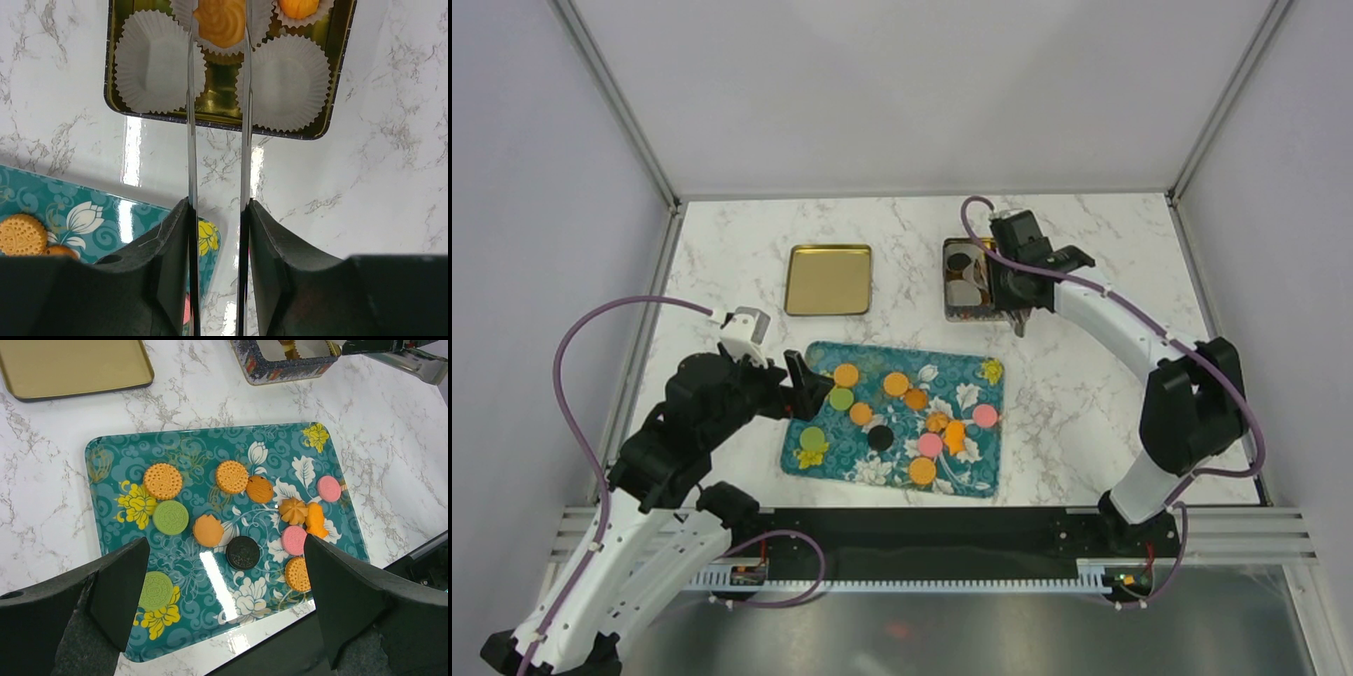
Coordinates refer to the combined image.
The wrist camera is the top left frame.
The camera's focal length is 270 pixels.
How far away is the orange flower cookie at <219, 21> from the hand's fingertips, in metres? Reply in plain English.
Measured at the fingertips, my distance to the orange flower cookie at <219, 21> is 0.145 metres.
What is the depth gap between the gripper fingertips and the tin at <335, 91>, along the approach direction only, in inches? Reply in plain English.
Depth-wise, along the approach, the tin at <335, 91> lies in front of the fingers by 3.6 inches.
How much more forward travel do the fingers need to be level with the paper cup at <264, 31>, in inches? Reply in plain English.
The along-axis distance from the fingertips to the paper cup at <264, 31> works out to 5.2 inches.
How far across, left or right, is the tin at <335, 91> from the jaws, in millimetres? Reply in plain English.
The side-to-side move that centers the gripper on the tin at <335, 91> is 85 millimetres to the right.
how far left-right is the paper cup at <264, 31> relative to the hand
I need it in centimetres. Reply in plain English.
Centering the tool tip on the paper cup at <264, 31> calls for a sideways translation of 3.5 centimetres to the right.
